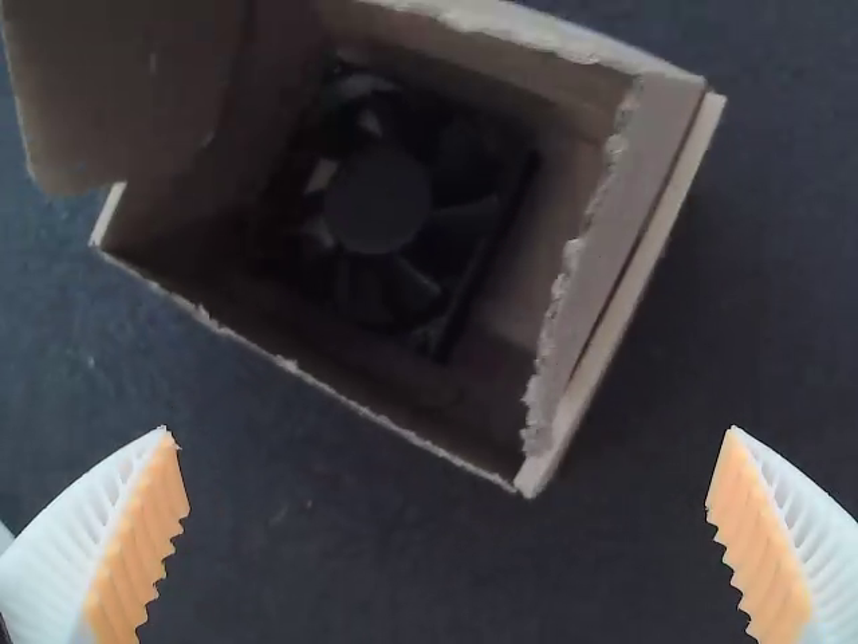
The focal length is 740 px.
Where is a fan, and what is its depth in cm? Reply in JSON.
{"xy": [389, 222], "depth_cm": 27.0}
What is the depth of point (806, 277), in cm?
26.6
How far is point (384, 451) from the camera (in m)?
0.297
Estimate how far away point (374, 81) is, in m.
0.286
